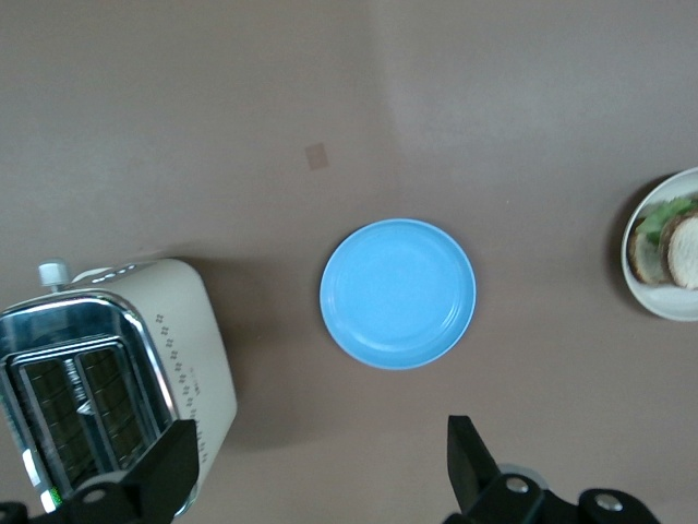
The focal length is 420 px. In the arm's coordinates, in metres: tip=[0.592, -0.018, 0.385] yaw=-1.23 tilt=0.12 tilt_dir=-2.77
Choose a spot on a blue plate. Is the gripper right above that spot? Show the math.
Blue plate: at (398, 281)
Spot straight below the gripper: (343, 253)
Gap right in the image ≈ 0.071 m
Gap up in the image ≈ -0.039 m
Image right, in the arm's axes = (cos(yaw), sin(yaw)) = (cos(-1.23), sin(-1.23)) = (0.334, -0.942)
Image up, in the arm's axes = (-sin(yaw), cos(yaw)) = (0.942, 0.334)
Move = gap right × image right + gap up × image up = 0.071 × (0.334, -0.942) + (-0.039) × (0.942, 0.334) = (-0.013, -0.080) m
New position = tip + move = (0.592, -0.018) + (-0.013, -0.080) = (0.579, -0.098) m
Length of the move = √((-0.013)² + (-0.080)²) = 0.081 m
Lined up (within 0.02 m)? 0.081 ≥ 0.02, so no
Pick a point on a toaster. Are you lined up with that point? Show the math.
Toaster: at (112, 357)
Spot straight below the gripper: (343, 253)
Gap right in the image ≈ -0.219 m
Gap up in the image ≈ -0.069 m
Image right, in the arm's axes = (cos(yaw), sin(yaw)) = (cos(-1.23), sin(-1.23)) = (0.334, -0.942)
Image up, in the arm's axes = (-sin(yaw), cos(yaw)) = (0.942, 0.334)
Move = gap right × image right + gap up × image up = -0.219 × (0.334, -0.942) + (-0.069) × (0.942, 0.334) = (-0.138, 0.183) m
New position = tip + move = (0.592, -0.018) + (-0.138, 0.183) = (0.454, 0.165) m
Length of the move = √((-0.138)² + 0.183²) = 0.229 m
Lined up (within 0.02 m)? 0.229 ≥ 0.02, so no
